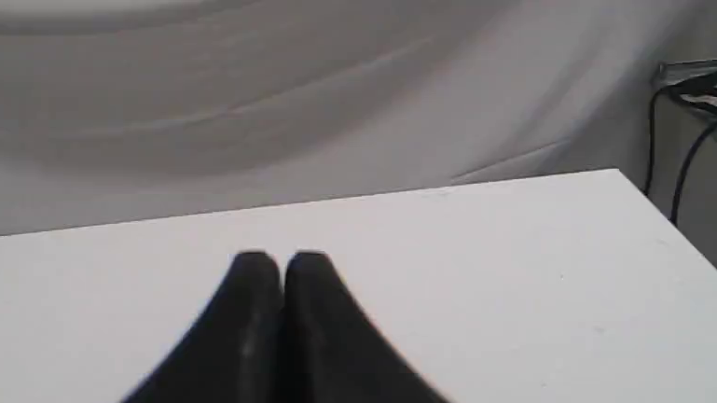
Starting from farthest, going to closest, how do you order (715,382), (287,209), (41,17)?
1. (41,17)
2. (287,209)
3. (715,382)

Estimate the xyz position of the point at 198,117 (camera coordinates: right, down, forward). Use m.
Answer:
(-0.210, -0.110, 1.096)

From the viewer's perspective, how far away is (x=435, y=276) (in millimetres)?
598

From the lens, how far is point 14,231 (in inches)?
44.92

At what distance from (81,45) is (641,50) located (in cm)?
75.0

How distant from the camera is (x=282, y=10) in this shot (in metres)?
1.023

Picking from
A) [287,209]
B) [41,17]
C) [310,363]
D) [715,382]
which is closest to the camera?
[310,363]

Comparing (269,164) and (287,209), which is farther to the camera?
(269,164)

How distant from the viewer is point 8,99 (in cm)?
104.5

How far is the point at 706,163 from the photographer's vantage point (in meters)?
1.177

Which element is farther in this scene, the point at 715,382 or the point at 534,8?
the point at 534,8

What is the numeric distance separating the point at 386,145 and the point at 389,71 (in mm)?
106

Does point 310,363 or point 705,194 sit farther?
point 705,194

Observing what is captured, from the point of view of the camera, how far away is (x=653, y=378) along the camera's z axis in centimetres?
49.5

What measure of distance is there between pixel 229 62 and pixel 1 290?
50.9 cm

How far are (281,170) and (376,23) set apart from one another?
0.796ft

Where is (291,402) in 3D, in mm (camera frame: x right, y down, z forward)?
(-8, 23, 99)

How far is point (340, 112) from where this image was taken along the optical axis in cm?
112.7

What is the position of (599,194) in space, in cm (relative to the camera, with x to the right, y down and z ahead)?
(18.8, -0.7, 69.2)

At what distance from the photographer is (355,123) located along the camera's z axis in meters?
1.146

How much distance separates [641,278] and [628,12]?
0.690 metres

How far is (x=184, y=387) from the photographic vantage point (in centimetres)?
8.0

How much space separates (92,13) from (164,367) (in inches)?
38.38
